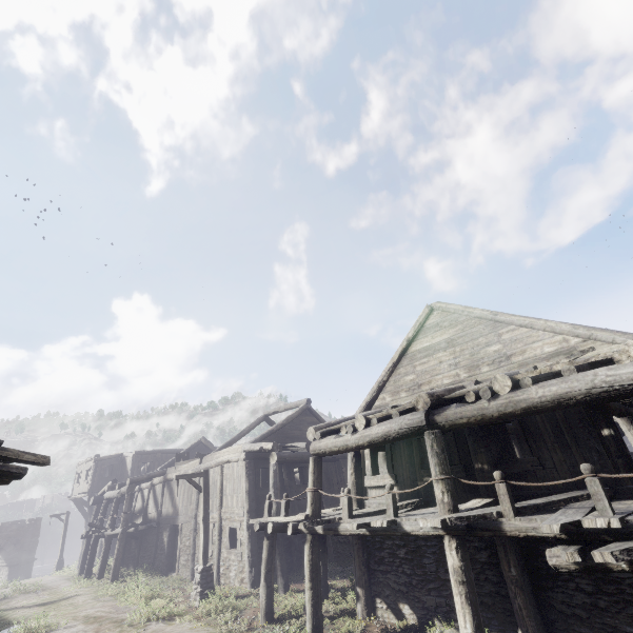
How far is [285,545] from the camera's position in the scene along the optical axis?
1614 cm

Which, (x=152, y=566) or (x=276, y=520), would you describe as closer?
(x=276, y=520)

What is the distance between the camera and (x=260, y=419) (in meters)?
24.1

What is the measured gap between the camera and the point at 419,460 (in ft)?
34.3

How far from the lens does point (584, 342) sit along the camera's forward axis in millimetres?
8331

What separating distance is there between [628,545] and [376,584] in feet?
25.3

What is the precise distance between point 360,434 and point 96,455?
99.8 ft

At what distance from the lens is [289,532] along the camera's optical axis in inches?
400

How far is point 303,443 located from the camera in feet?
57.2

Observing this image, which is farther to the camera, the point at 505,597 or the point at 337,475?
the point at 337,475

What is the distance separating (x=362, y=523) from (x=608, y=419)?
357 inches

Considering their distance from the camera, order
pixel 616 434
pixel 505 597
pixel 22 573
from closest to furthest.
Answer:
1. pixel 505 597
2. pixel 616 434
3. pixel 22 573

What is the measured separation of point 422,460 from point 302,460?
796cm

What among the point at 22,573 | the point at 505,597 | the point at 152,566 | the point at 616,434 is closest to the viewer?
the point at 505,597

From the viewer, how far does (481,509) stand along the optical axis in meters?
6.97

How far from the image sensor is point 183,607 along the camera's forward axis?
12.6 metres

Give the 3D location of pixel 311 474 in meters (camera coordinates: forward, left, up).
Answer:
(10.72, 0.17, -5.10)

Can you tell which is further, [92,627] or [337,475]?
[337,475]

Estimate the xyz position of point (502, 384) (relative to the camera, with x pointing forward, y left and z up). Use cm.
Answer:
(733, -404, -152)

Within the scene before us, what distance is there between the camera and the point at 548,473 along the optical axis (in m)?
8.05

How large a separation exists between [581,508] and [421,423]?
3.19 metres

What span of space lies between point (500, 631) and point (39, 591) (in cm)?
2377

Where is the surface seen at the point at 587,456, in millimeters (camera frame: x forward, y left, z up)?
(7587, -6070, -3176)
